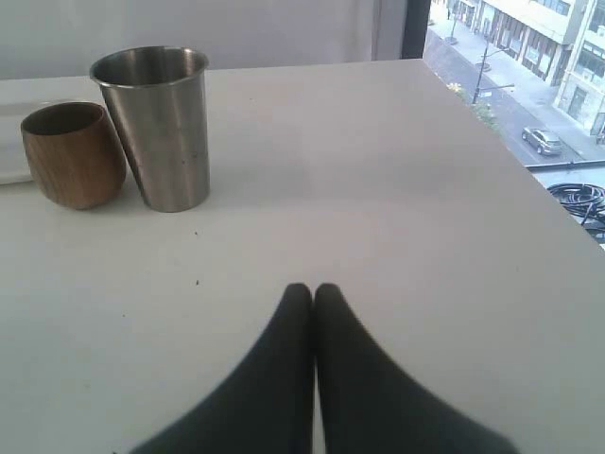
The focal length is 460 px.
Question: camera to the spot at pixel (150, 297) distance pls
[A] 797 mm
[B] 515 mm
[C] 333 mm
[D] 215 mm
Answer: C

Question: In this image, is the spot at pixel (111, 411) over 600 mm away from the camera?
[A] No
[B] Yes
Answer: A

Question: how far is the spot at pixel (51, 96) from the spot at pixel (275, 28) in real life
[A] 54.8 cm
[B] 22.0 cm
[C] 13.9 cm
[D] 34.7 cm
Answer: D

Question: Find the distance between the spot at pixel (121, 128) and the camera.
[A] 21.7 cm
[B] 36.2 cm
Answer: B

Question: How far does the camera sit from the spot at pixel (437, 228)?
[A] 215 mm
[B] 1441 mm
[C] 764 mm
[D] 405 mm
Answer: D

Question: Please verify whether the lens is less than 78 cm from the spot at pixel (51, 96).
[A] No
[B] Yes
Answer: B

